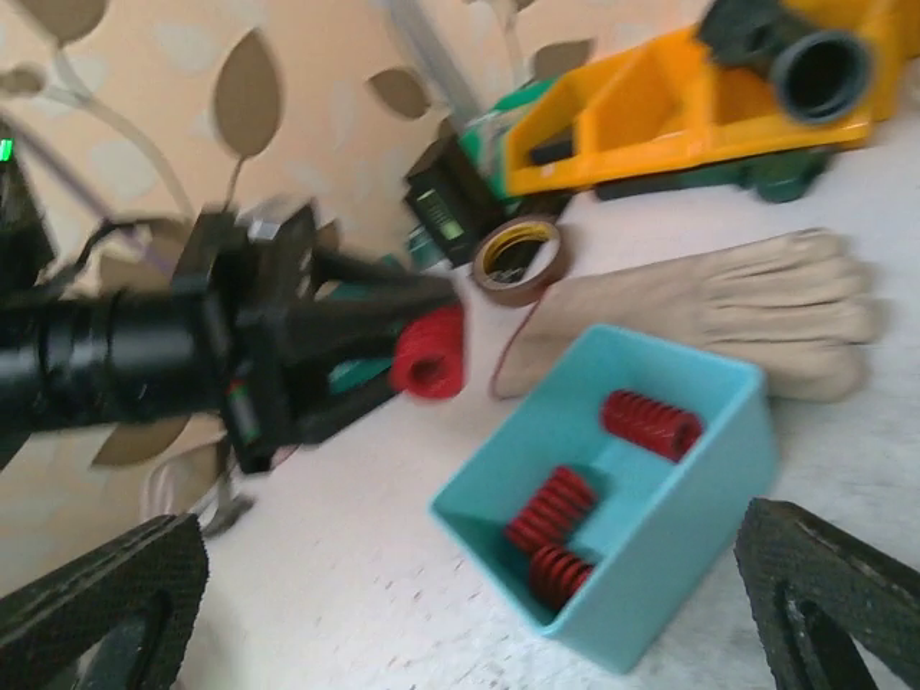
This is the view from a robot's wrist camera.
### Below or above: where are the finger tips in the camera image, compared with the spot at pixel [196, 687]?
Above

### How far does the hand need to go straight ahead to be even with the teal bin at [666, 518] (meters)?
0.104m

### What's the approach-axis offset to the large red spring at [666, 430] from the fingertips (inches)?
7.0in

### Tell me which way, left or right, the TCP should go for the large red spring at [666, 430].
Right

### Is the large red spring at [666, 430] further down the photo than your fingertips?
No

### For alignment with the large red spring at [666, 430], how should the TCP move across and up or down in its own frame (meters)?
Right by 0.109m / down by 0.104m

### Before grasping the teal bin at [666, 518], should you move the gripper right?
Yes

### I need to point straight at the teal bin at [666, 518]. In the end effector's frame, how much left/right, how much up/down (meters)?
Right by 0.085m / down by 0.097m

